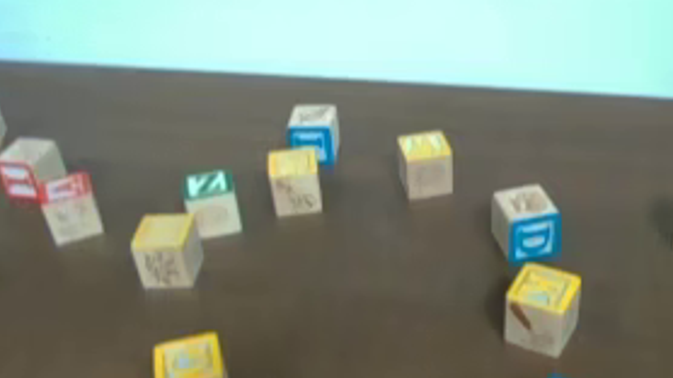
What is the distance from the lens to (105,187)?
56.6 cm

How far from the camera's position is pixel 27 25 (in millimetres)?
745

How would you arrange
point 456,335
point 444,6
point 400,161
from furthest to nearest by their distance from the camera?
point 444,6 > point 400,161 > point 456,335

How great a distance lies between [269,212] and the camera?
0.519 metres

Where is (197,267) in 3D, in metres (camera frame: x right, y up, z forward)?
(-0.081, -0.047, 0.475)

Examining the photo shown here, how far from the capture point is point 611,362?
1.245 ft

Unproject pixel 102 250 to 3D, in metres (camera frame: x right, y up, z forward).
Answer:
(-0.145, -0.039, 0.504)

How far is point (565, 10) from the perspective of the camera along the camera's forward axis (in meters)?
0.584

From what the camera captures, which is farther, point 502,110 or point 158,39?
point 158,39

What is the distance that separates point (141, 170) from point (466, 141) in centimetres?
23.5

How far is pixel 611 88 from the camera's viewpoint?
0.607 metres

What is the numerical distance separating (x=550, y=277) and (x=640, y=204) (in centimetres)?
13.4

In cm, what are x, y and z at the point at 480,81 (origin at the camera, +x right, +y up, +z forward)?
(11.9, 8.7, 63.7)

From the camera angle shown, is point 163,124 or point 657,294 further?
point 163,124

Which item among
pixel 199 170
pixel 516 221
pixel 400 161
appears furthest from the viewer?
pixel 199 170

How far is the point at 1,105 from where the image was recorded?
69.1 cm

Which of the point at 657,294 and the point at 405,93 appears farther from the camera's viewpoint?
the point at 405,93

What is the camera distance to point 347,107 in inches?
24.75

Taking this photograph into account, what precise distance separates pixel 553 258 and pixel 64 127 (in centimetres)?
40.7

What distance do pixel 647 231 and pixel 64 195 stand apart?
360mm

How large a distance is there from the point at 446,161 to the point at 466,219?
0.131 ft

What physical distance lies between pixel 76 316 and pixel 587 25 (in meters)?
0.410

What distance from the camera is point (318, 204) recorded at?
0.511m
